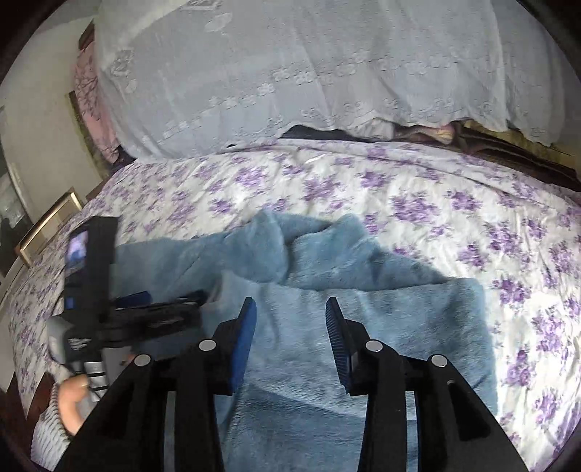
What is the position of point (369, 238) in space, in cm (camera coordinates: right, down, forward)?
(9.2, -1.0, 25.7)

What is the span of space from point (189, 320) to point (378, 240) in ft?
0.79

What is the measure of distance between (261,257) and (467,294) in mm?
233

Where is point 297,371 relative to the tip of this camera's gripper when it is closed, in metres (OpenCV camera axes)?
(0.003, 0.057, 0.021)

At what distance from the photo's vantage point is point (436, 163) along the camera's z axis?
318 mm

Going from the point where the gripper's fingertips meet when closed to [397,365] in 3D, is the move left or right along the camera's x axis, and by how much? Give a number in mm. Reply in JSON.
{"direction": "right", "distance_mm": 36}

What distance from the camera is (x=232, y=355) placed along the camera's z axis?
0.244 feet

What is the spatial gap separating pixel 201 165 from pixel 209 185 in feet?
0.50

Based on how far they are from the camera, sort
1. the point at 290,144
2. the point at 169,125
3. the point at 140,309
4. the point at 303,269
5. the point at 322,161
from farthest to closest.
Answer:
1. the point at 169,125
2. the point at 290,144
3. the point at 322,161
4. the point at 303,269
5. the point at 140,309

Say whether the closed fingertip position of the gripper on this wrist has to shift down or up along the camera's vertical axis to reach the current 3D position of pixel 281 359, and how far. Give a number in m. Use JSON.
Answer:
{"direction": "down", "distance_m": 0.051}

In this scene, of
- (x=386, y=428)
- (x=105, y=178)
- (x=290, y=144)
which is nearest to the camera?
(x=386, y=428)

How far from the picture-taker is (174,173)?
0.59m

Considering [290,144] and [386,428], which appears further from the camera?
[290,144]

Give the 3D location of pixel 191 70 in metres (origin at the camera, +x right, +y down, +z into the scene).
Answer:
(-0.317, -0.556, 0.486)

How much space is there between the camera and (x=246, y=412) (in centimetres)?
14.4

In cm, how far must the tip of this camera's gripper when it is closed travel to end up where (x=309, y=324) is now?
5.9

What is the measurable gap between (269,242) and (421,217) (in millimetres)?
221

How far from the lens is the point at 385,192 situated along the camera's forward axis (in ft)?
1.09

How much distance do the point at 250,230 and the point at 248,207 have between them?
10.5 cm

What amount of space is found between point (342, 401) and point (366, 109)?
564 millimetres

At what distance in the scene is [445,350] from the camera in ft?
0.45

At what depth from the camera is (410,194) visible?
315 mm

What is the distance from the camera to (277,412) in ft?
0.46

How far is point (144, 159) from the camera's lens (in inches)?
32.63

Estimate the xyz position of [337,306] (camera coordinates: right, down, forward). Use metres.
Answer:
(0.023, 0.030, 0.109)

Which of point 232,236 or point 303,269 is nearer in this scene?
point 303,269

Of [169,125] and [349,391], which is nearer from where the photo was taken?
[349,391]
